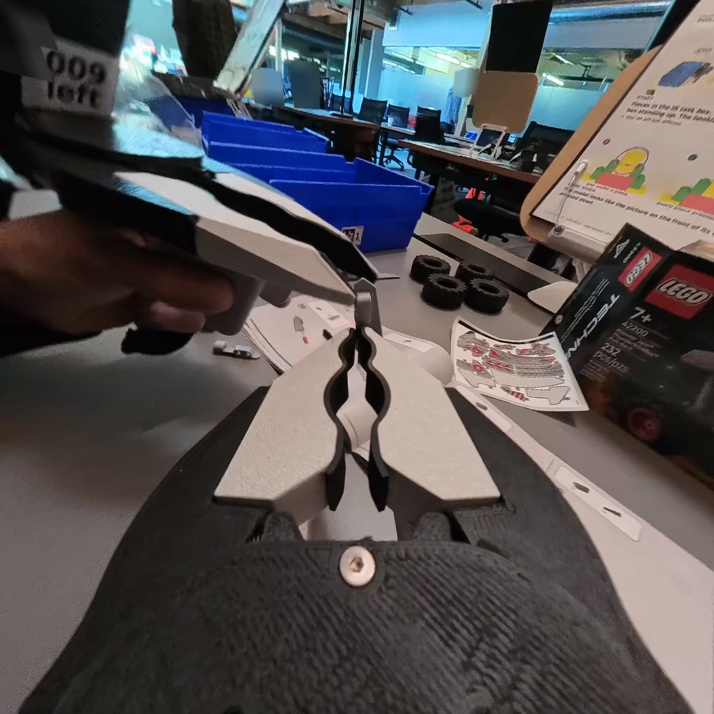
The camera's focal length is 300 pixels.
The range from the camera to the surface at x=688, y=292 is 21 cm.
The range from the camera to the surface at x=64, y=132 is 12 cm.
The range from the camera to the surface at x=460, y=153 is 182 cm.
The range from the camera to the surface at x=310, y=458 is 7 cm.
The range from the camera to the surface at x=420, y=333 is 33 cm.
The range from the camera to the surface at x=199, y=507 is 6 cm.
